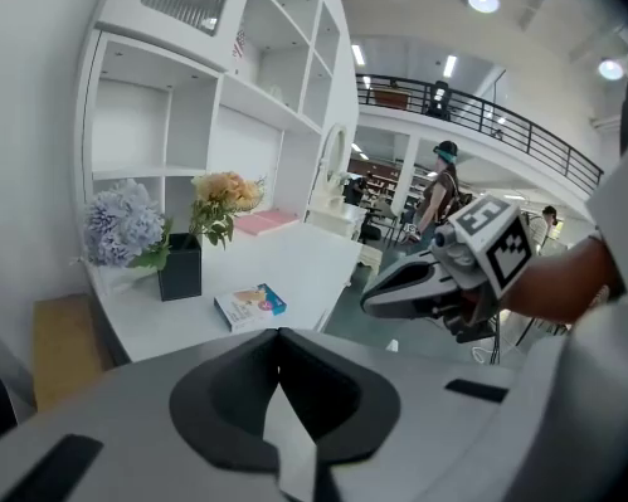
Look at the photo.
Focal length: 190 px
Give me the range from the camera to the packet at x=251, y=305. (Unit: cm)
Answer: Somewhere near 37.7 cm.
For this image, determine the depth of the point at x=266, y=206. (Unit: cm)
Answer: Its depth is about 110.2 cm.
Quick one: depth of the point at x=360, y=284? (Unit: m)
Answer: Looks like 2.161 m.
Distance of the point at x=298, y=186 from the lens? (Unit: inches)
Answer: Around 42.0 in.
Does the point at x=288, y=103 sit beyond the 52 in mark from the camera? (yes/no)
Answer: no
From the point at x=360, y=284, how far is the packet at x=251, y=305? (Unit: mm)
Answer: About 1922 mm apart.
